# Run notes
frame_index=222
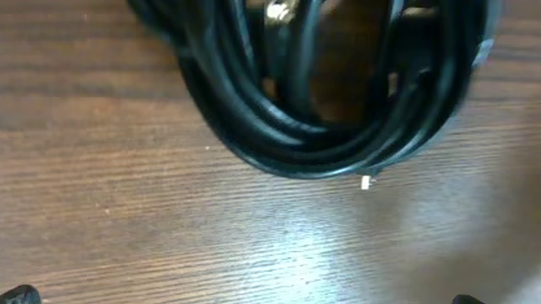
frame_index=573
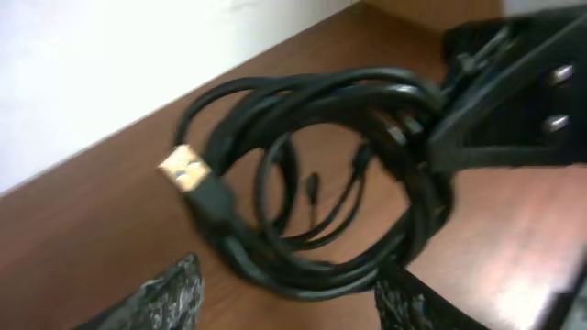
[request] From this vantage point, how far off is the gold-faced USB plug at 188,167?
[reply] Around 4.0 in.
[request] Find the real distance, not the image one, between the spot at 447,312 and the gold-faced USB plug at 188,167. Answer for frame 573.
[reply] Around 3.4 in.
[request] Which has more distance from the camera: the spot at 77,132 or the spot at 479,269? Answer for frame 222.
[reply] The spot at 479,269.
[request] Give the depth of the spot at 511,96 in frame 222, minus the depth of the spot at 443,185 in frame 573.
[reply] 3.0 in.
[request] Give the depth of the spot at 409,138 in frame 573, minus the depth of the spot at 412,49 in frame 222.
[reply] -1.1 in.
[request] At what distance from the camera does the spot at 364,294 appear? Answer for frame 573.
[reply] Around 16.3 in.
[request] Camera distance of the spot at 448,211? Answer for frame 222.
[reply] Around 8.3 in.
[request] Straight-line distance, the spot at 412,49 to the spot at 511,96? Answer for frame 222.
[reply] Around 3.3 in.
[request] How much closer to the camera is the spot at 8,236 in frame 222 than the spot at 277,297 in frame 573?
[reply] 10.8 in.
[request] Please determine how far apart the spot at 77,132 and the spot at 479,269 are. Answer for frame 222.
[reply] Around 8.4 in.
